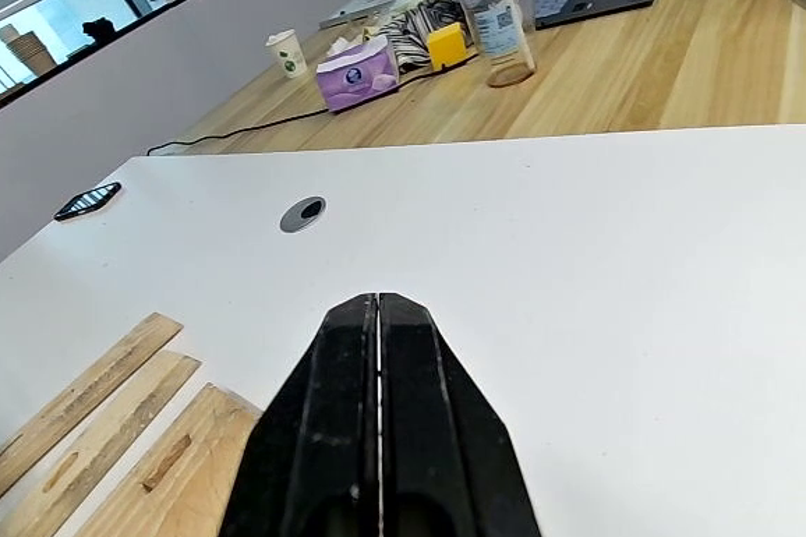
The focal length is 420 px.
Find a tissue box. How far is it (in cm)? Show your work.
Position in the image: (357, 76)
Opposite edges: (322, 90), (395, 58)
Span in pixels = √((395 − 322)² + (90 − 58)²) = 80 px
Actual span ≈ 12.3 cm
Depth = focal length × actual span / span in pixels = 420 × 12.3 / 80 = 64.6 cm
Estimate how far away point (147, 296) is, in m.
0.517
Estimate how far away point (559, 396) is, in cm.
23.2
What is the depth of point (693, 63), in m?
0.413
